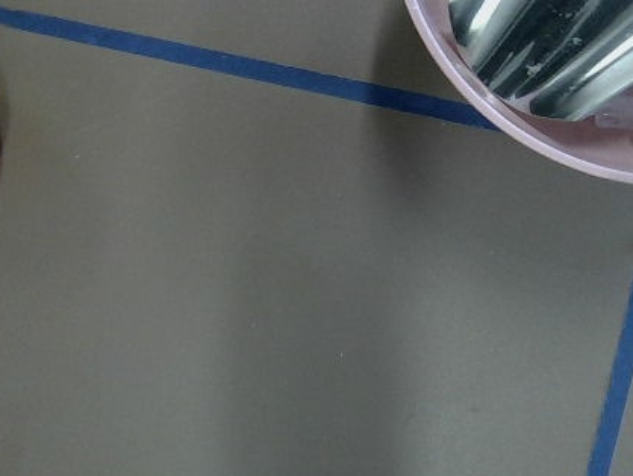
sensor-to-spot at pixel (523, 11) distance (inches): 10.1
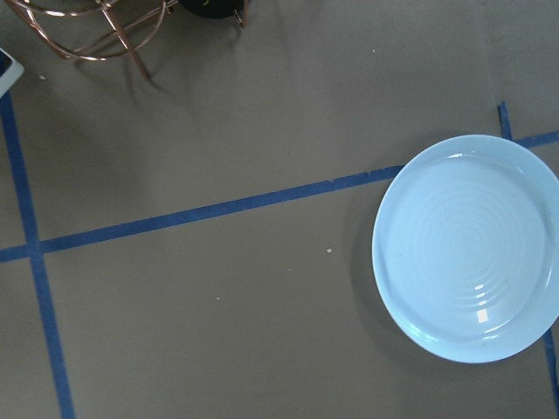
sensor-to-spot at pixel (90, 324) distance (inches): 12.1
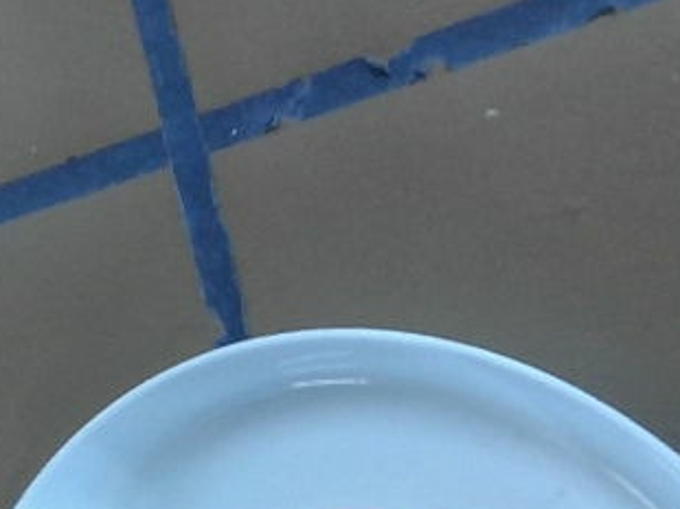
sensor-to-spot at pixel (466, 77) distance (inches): 8.7
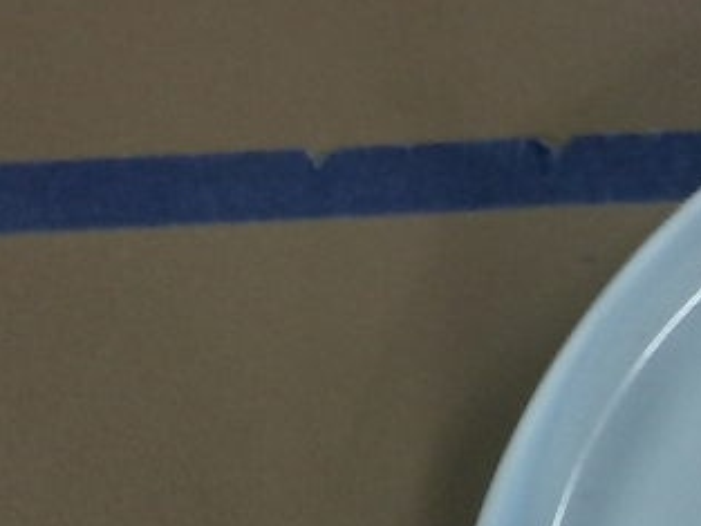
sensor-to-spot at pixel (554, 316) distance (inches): 5.7
